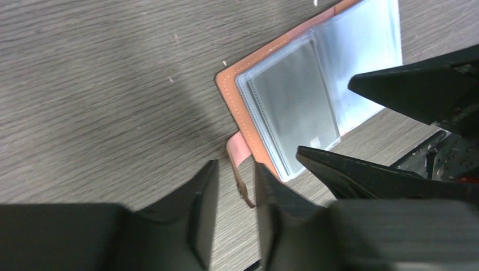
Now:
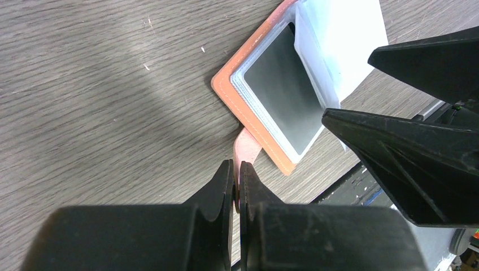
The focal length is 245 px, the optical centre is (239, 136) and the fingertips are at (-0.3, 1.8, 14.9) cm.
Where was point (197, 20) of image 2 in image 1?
[221, 35]
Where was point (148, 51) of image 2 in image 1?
[173, 64]
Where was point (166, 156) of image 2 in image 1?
[184, 163]
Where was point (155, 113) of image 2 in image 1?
[176, 123]
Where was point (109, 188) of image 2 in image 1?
[130, 191]
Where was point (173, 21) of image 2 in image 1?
[198, 36]
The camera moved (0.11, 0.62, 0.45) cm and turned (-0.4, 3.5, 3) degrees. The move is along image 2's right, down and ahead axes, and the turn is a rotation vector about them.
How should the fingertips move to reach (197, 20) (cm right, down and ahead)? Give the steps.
Match in image 1: (221, 35)
Lens distortion: small
With the camera's turn undone = (221, 35) rotated by (0.4, -3.5, -3) degrees = (200, 34)
Disparity in y = 34 - 20 = 14 px
Pixels from centre = 34 - 136 = -102 px
Depth = (focal length × move down - pixels from centre × move ahead) / disparity = (245 × 0.62 - (-102) × 0.45) / 14 = (151.9 - (-45.9)) / 14 = 197.8 / 14 = 14.1 cm
Right of the camera = (x - centre x) × depth / focal length = (197 - 239) × 14.1 / 245 = -2.4 cm
Down from the camera = (y - centre y) × depth / focal length = (20 - 136) × 14.1 / 245 = -6.7 cm
From the fingertips = (right, down, depth) - fingertips = (-2.4, -6.7, 14.1) - (-0.3, 1.8, 14.9) = (-2.1, -8.5, -0.8) cm
Is that point where the fingertips would close? no
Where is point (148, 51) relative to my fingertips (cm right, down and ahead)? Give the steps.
Match in image 1: (173, 64)
Lens distortion: small
With the camera's turn undone = (173, 64) rotated by (0.4, -3.5, -3) degrees = (153, 65)
Disparity in y = 65 - 51 = 14 px
Pixels from centre = 65 - 136 = -71 px
Depth = (focal length × move down - pixels from centre × move ahead) / disparity = (245 × 0.62 - (-71) × 0.45) / 14 = (151.9 - (-31.95)) / 14 = 183.85 / 14 = 13.1 cm
Right of the camera = (x - centre x) × depth / focal length = (148 - 239) × 13.1 / 245 = -4.9 cm
Down from the camera = (y - centre y) × depth / focal length = (51 - 136) × 13.1 / 245 = -4.5 cm
From the fingertips = (right, down, depth) - fingertips = (-4.9, -4.5, 13.1) - (-0.3, 1.8, 14.9) = (-4.6, -6.3, -1.8) cm
Is that point where the fingertips would close? no
